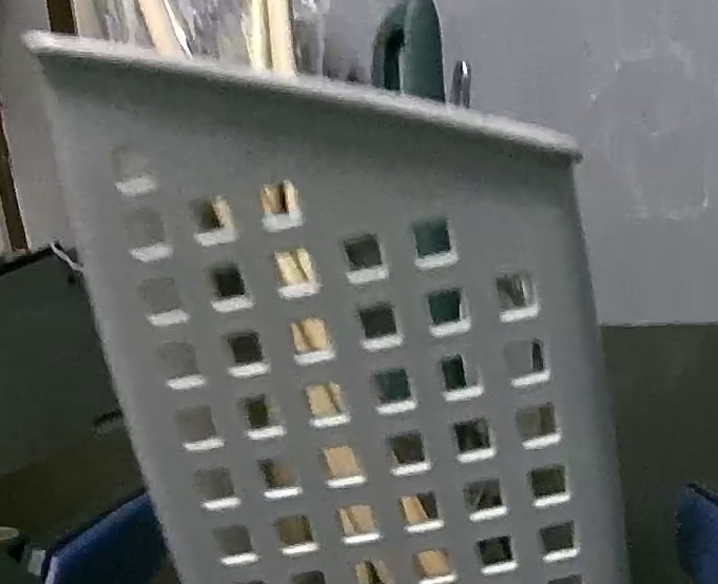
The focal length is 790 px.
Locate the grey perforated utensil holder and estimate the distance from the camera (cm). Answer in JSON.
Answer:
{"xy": [371, 394], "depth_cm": 11.2}

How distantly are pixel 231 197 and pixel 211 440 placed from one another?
37 mm

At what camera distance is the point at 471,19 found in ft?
2.04

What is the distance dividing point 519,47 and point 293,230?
53.6 centimetres

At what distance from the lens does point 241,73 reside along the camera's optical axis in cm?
10.6

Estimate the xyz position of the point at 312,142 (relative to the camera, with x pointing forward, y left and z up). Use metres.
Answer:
(0.108, 0.007, 0.021)

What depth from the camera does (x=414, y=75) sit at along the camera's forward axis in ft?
0.56

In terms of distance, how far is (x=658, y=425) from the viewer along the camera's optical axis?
0.36 metres

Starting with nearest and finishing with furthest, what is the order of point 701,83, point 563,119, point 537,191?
point 537,191
point 701,83
point 563,119

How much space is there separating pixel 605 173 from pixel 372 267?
49.6 centimetres

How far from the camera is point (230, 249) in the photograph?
0.11 metres

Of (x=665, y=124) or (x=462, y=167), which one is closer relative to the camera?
(x=462, y=167)

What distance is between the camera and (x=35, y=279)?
3.825 feet

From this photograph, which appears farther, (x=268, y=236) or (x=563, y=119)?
(x=563, y=119)

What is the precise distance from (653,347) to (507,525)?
41.3 cm

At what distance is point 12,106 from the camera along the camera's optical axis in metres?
1.68

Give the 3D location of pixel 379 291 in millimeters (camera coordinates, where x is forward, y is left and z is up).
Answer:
(110, -3, 0)

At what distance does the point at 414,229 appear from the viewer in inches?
4.28

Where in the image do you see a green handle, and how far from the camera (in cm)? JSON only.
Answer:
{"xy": [413, 41], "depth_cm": 17.3}
